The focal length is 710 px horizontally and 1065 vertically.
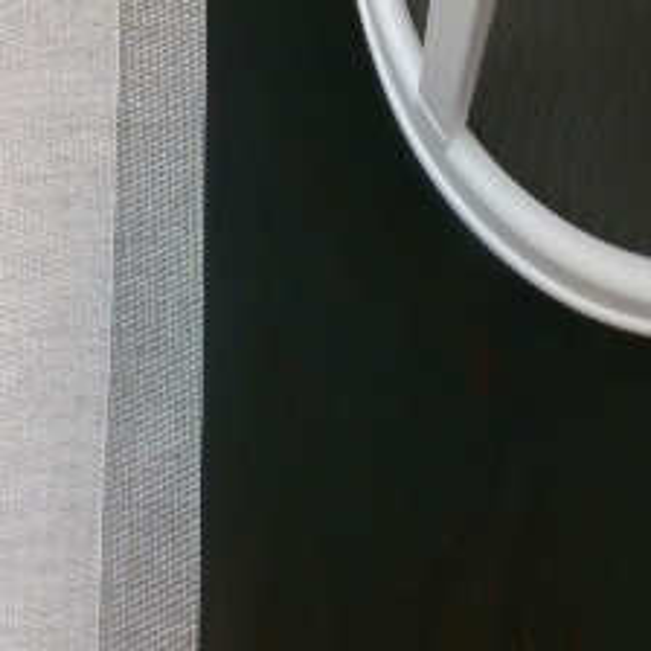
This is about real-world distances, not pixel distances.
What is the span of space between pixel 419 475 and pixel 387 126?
0.359ft

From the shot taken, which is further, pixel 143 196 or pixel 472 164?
pixel 143 196

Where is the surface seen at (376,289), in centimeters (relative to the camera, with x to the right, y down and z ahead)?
(1.8, -1.1, 32.3)

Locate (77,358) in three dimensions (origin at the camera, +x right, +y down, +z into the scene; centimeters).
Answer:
(-11.6, 1.0, 32.1)

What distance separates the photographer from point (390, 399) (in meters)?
0.32

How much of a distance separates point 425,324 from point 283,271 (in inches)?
2.62

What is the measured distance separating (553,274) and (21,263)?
0.779 ft

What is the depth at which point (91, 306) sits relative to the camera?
0.33 metres

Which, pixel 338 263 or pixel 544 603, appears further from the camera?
pixel 338 263

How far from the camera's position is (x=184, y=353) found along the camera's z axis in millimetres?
320

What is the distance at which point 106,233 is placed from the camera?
33.0 centimetres

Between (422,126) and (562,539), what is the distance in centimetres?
13.2

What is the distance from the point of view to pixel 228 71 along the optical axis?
13.45 inches

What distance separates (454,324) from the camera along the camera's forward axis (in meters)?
0.32

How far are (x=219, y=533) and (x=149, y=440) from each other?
42 millimetres

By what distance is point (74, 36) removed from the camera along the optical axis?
1.137 feet

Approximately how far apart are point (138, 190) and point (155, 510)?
0.325ft

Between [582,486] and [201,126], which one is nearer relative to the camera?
[582,486]

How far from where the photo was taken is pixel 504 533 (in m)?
0.30

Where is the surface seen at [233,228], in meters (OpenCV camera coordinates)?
(-0.047, -0.030, 0.329)

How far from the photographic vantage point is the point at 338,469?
12.22 inches
